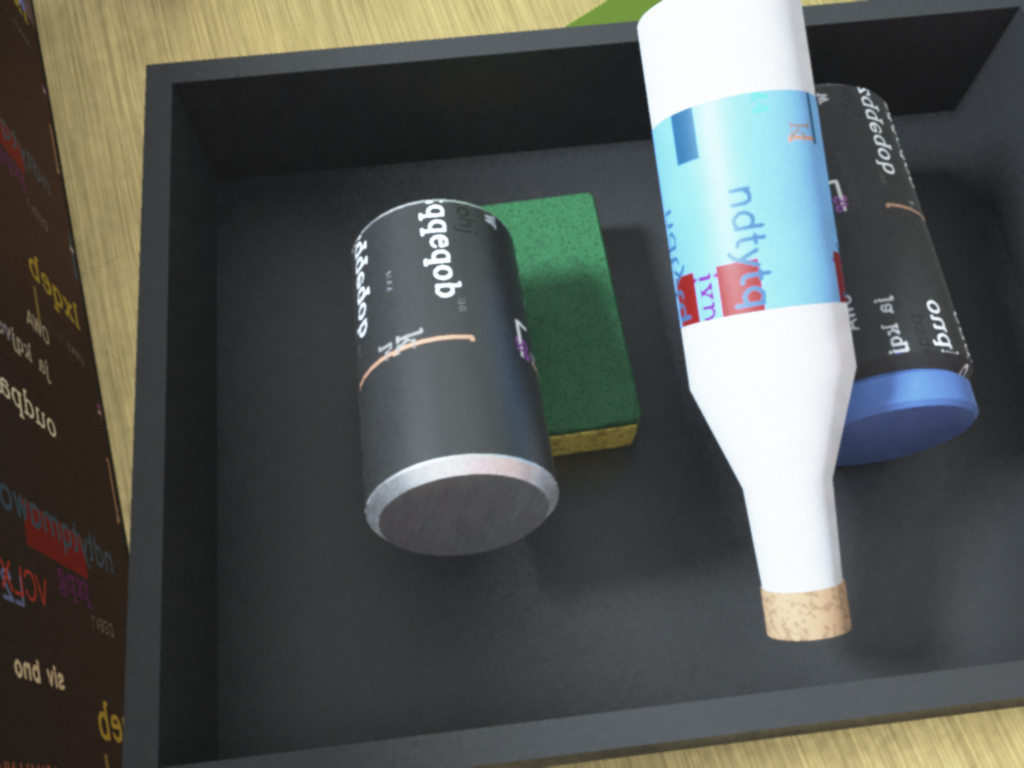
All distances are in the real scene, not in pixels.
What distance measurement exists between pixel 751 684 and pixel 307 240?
284mm

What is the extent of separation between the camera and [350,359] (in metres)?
0.458

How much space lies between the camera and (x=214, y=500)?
1.397ft

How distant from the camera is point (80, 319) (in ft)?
2.710

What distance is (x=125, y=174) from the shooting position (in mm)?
501

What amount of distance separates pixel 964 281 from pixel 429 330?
27.8 centimetres

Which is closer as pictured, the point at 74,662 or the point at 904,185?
the point at 904,185

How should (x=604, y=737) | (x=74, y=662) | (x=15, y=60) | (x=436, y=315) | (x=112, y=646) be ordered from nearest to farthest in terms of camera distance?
(x=604, y=737) < (x=436, y=315) < (x=74, y=662) < (x=112, y=646) < (x=15, y=60)

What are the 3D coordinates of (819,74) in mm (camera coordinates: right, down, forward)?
(146, -147, 476)

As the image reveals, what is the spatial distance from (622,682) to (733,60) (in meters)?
0.240

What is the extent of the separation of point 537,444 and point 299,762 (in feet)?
0.419

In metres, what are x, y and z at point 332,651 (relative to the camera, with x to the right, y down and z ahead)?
(-0.073, 0.109, 0.406)

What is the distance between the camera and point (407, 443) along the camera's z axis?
1.055 feet

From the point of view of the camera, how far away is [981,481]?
1.428 ft

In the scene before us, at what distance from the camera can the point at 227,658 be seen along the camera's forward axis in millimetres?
404

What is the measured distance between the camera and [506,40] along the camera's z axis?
17.32 inches

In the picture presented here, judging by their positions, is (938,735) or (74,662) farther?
(74,662)

